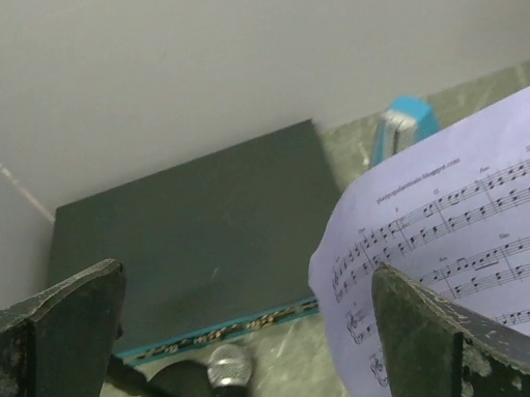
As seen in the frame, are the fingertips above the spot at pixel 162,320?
Yes.

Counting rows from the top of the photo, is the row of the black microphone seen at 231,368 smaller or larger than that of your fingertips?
The row number is larger for the black microphone seen at 231,368.

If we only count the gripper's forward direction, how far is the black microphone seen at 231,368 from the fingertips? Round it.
I'd say 10 centimetres.

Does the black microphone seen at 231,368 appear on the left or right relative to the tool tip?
Going by the photo, left.

